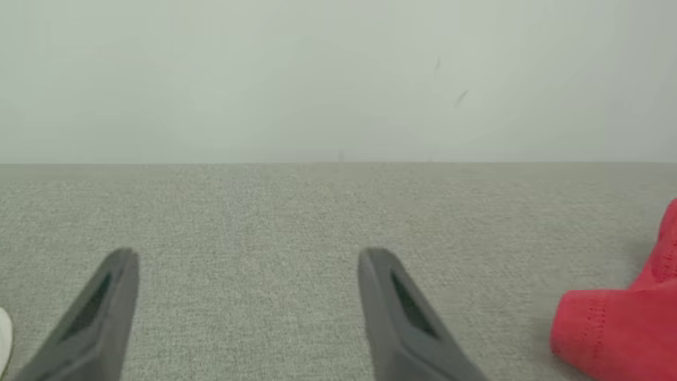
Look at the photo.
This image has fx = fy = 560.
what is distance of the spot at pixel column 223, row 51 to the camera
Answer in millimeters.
roughly 517 mm

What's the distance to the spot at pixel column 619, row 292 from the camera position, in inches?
roughly 9.6 in

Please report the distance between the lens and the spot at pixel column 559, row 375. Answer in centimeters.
roughly 24.5 cm

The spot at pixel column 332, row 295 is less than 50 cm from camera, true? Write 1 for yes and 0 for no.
1

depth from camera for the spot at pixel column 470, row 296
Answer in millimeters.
roughly 281 mm

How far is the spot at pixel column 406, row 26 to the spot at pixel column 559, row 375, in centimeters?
roughly 38.7 cm

